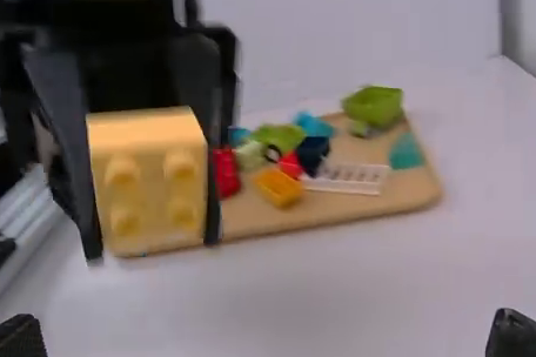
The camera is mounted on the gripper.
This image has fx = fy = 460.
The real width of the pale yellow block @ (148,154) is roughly 1.2 inches.
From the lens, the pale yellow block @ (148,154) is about 5.1 inches away.
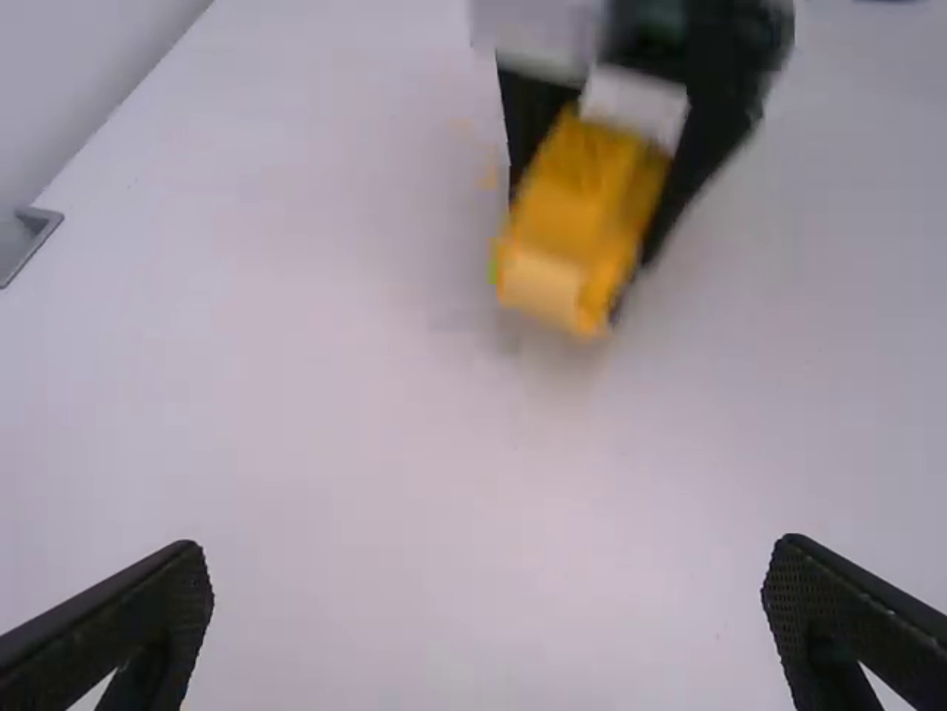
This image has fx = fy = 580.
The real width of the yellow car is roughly 2.1 inches.
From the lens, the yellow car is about 8.8 inches away.
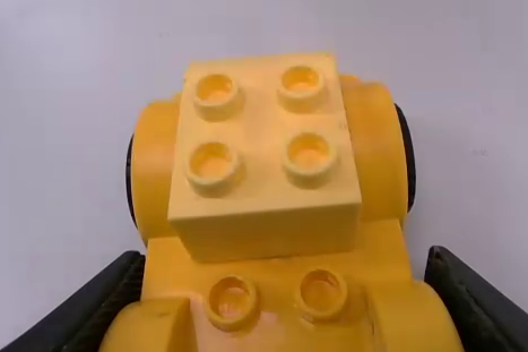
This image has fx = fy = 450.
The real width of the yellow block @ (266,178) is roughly 1.2 inches.
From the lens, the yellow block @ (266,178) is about 2.9 inches away.
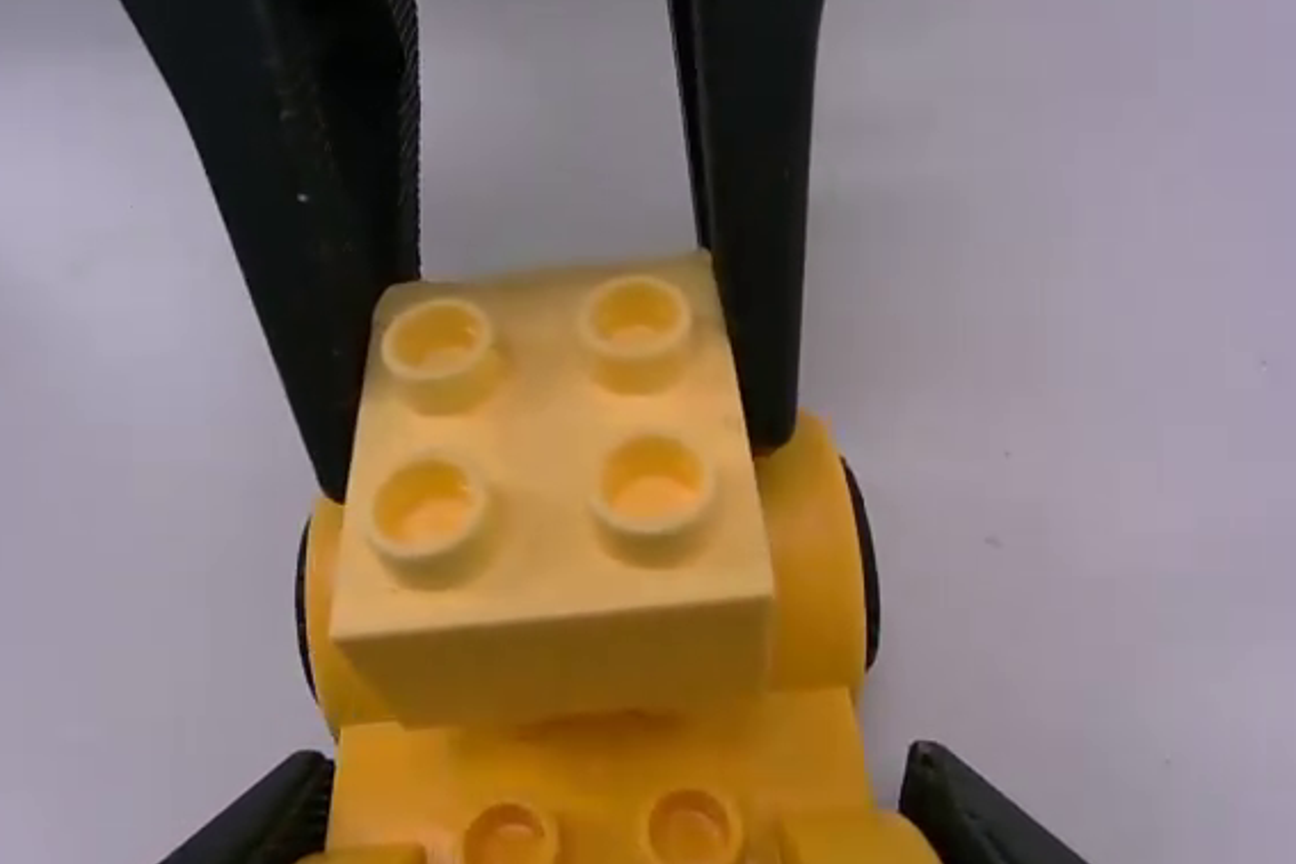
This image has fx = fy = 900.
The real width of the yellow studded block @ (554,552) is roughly 1.3 inches.
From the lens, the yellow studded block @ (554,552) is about 2.7 inches away.
